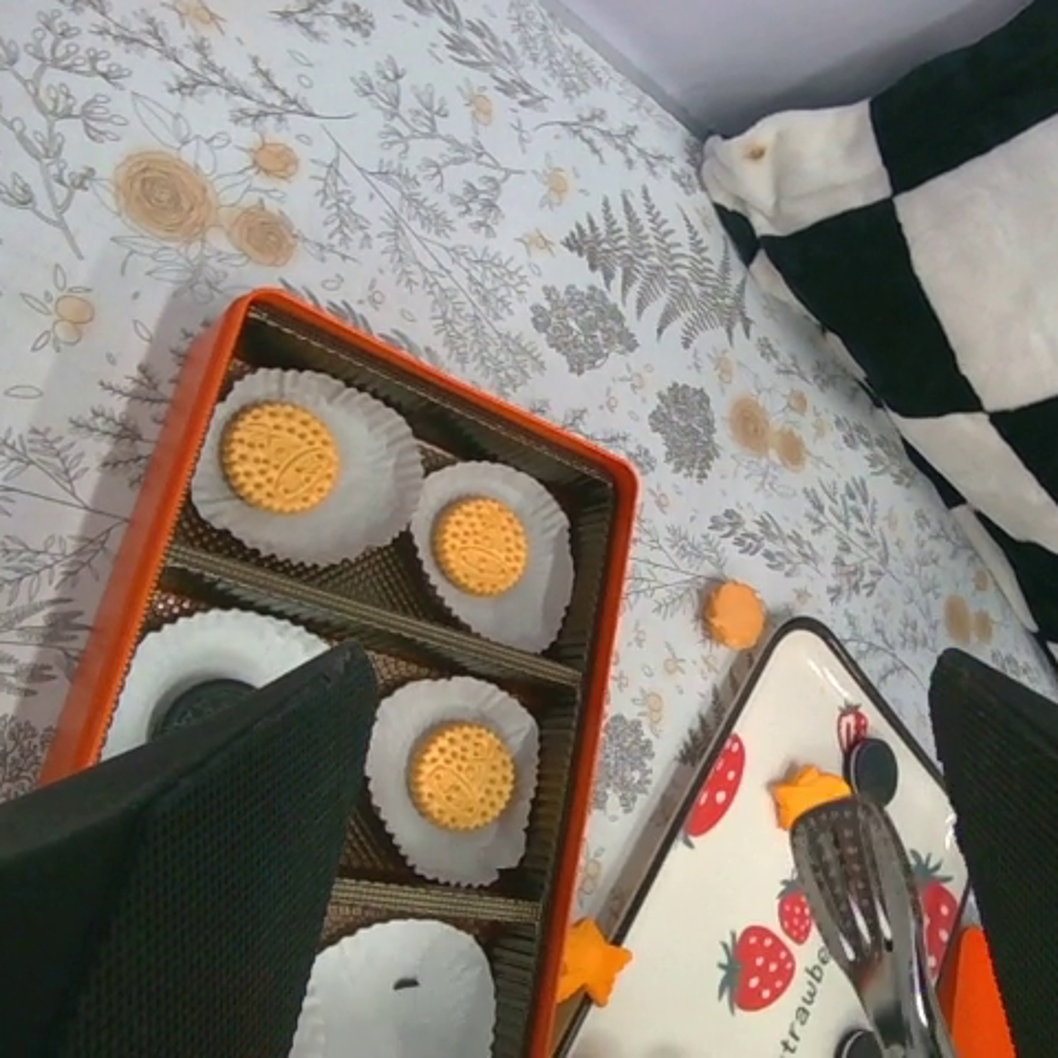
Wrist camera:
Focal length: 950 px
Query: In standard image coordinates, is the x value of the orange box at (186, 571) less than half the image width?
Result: yes
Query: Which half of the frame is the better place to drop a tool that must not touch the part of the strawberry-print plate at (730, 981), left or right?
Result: left
